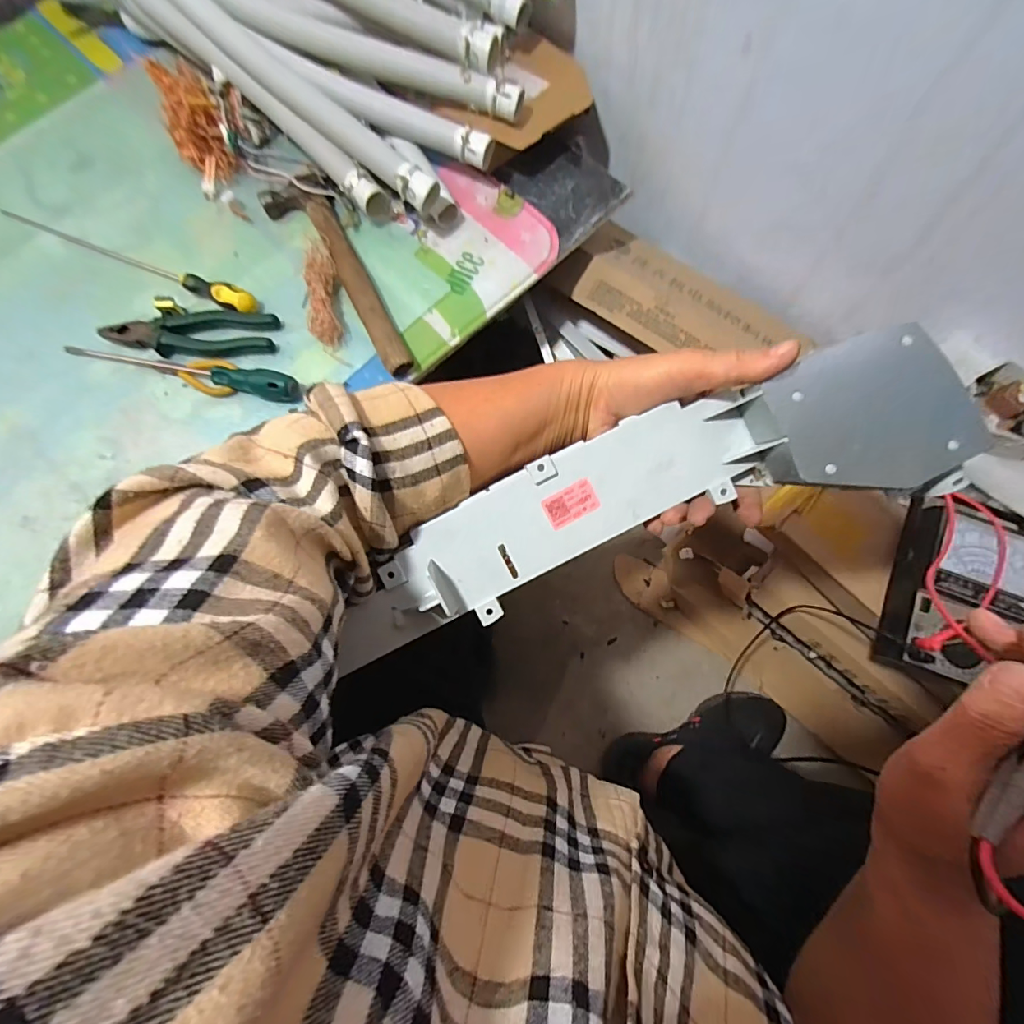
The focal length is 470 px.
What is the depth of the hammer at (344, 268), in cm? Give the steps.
Opposite edges: (277, 190), (413, 366)
True size across the line of sight: about 25.8 cm
Apparent size = sqrt((413 - 277)^2 + (366 - 190)^2) = 222 px
Distance = focal length * true size / apparent size = 470 * 25.8 / 222 = 54.6 cm
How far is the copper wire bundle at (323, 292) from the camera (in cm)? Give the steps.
Opposite edges: (315, 237), (329, 348)
True size across the line of sight: about 12.7 cm
Apparent size = sqrt((329 - 315)^2 + (348 - 237)^2) = 112 px
Distance = focal length * true size / apparent size = 470 * 12.7 / 112 = 53.3 cm
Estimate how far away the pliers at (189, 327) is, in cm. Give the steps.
Opposite edges: (97, 333), (280, 330)
True size across the line of sight: about 20.6 cm
Apparent size = sqrt((280 - 97)^2 + (333 - 330)^2) = 183 px
Distance = focal length * true size / apparent size = 470 * 20.6 / 183 = 52.9 cm
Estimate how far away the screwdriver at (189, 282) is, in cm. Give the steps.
Opposite edges: (0, 208), (258, 311)
True size across the line of sight: about 33.4 cm
Apparent size = sqrt((258 - 0)^2 + (311 - 208)^2) = 278 px
Distance = focal length * true size / apparent size = 470 * 33.4 / 278 = 56.5 cm
